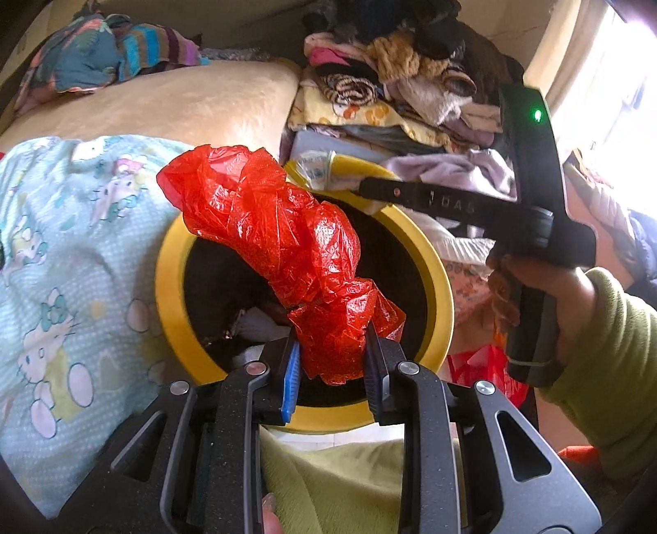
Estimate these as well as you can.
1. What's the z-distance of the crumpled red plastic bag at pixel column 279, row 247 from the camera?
9.0 cm
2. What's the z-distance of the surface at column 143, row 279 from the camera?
18.0 cm
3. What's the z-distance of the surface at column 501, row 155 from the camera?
78.0 cm
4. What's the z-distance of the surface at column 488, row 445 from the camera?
4.0 cm
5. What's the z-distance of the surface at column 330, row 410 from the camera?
14.0 cm
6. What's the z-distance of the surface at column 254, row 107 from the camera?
51.8 cm
